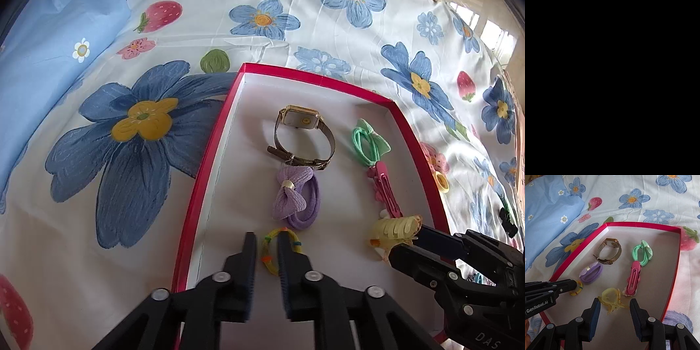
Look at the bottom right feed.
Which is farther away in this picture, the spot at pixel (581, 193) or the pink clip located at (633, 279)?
The spot at pixel (581, 193)

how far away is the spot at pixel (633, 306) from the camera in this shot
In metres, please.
0.092 metres

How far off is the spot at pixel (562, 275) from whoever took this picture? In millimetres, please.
207 millimetres

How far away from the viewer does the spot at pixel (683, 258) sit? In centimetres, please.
17.3 centimetres

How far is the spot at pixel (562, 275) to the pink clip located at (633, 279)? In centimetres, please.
15.7 centimetres

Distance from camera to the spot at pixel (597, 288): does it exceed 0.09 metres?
Yes

